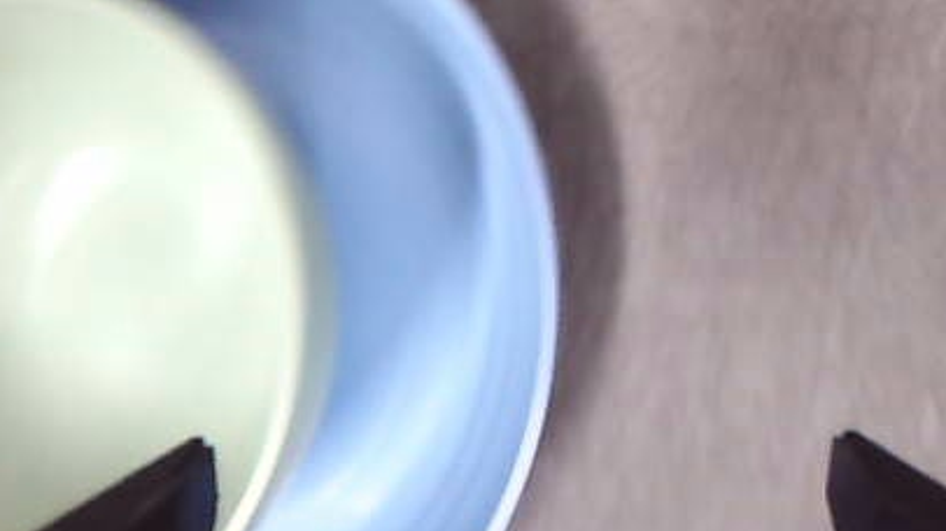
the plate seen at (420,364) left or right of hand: left
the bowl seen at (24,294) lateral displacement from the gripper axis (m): left by 0.130
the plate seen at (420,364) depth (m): 0.243
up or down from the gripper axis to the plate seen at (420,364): down
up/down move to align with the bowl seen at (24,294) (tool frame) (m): down by 0.047
